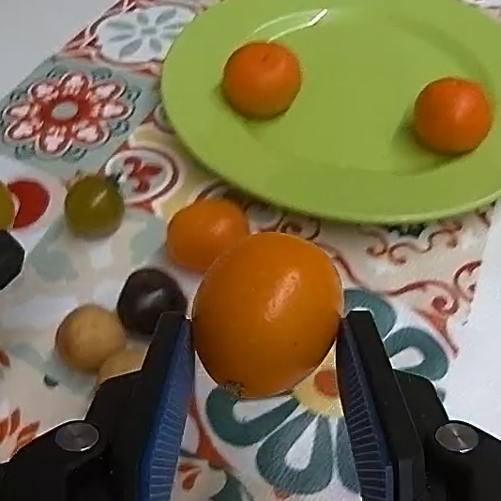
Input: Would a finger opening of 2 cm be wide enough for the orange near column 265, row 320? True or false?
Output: False.
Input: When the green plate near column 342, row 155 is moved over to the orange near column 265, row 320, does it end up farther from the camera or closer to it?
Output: closer
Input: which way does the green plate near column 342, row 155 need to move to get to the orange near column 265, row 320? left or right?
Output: left
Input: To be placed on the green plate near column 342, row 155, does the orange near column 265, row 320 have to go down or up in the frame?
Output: up
